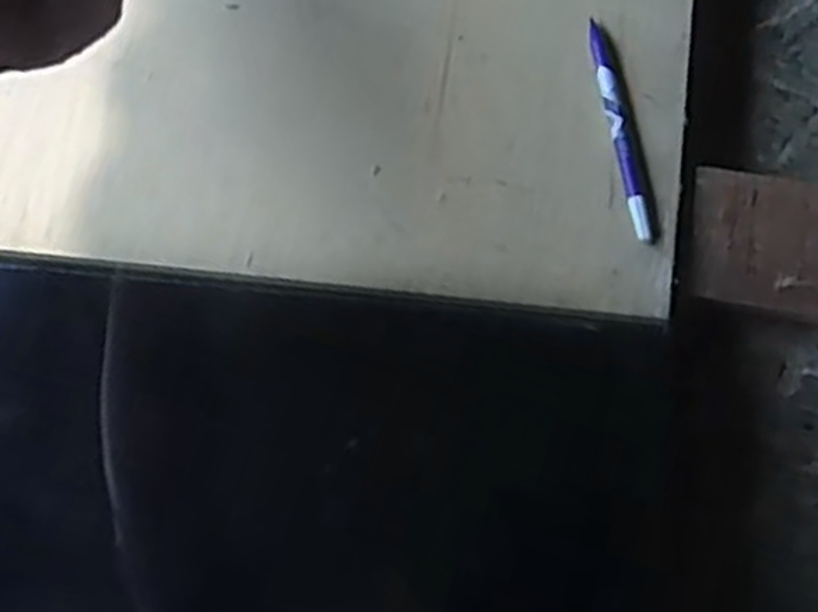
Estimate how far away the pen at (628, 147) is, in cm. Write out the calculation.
Edges: (595, 21), (650, 247)
True size across the view ≈ 12.5 cm
Apparent size = √((650 − 595)² + (247 − 21)²) = 233 px
Focal length ≈ 1030 px
Depth = focal length × true size ÷ apparent size = 1030 × 12.5 ÷ 233 = 55.3 cm
